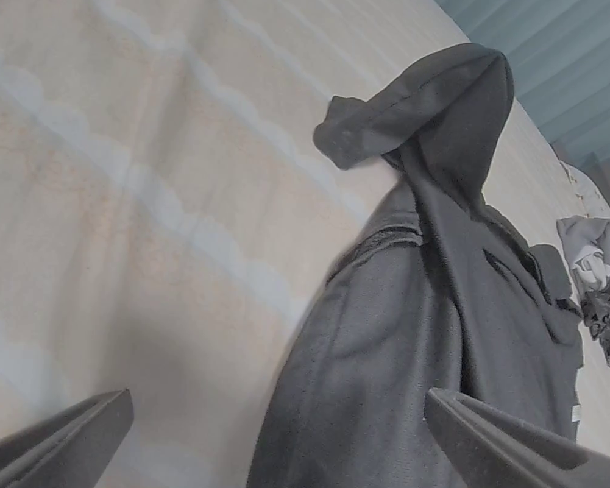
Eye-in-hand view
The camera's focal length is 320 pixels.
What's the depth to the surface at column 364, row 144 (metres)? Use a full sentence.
In camera coordinates, the surface at column 364, row 144 has a depth of 0.184 metres.
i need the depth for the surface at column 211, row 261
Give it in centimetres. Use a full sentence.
In this image, the depth of the surface at column 211, row 261 is roughly 11.4 centimetres.
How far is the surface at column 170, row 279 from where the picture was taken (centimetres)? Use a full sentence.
Looking through the camera, the surface at column 170, row 279 is about 10.3 centimetres away.
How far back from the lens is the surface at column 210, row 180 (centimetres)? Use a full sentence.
The surface at column 210, row 180 lies at roughly 12.6 centimetres from the camera.
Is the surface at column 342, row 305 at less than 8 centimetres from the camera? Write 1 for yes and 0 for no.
0
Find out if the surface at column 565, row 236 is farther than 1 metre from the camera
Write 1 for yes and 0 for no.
0
